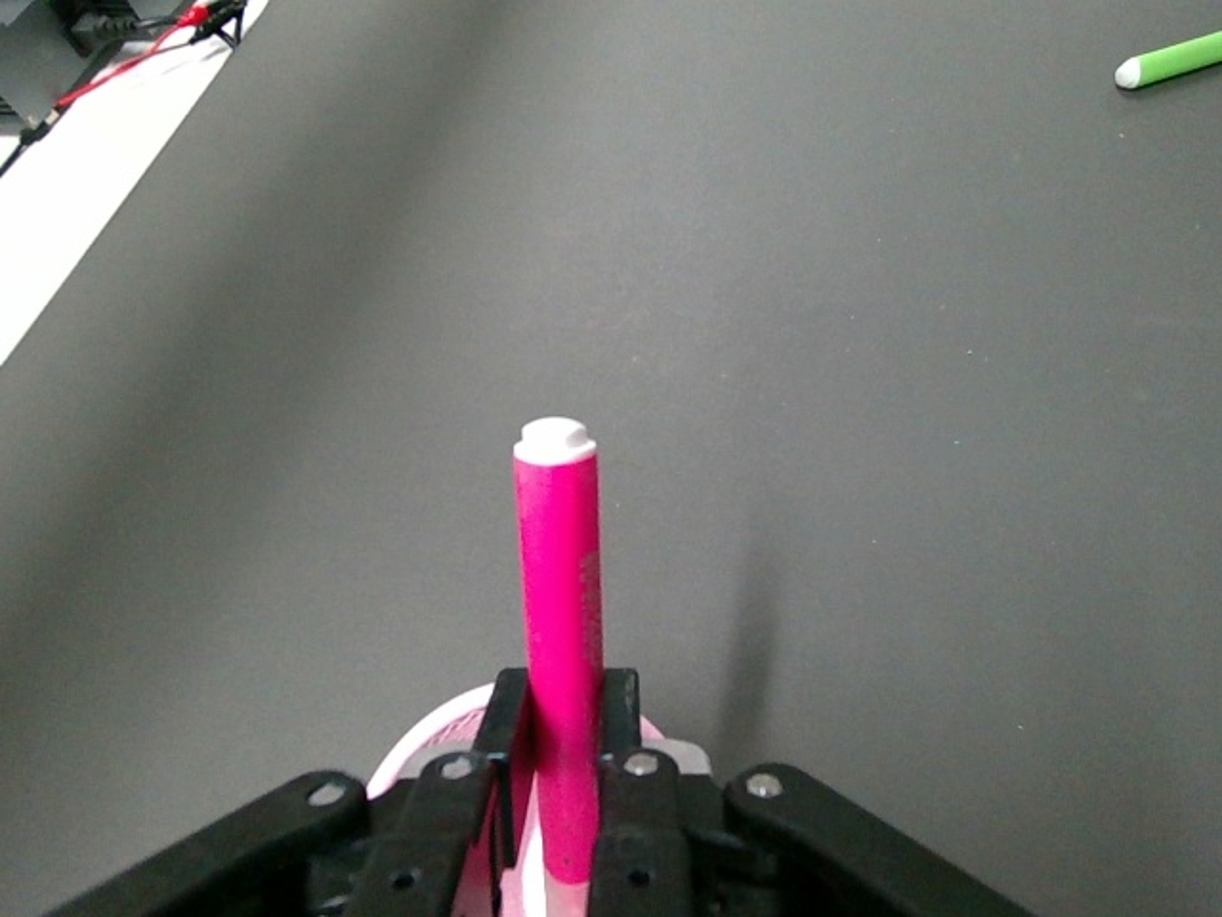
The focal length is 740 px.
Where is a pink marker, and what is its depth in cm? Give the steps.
Location: (560, 631)
Edge pixels: (528, 653), (602, 651)
Size in pixels = √((602 − 528)² + (653 − 651)²) = 74 px
Physical size ≈ 1.4 cm
Depth = focal length × physical size / size in pixels = 740 × 1.4 / 74 = 14.0 cm
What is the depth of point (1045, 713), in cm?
26.2
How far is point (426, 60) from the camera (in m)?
0.52
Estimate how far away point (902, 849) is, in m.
0.10
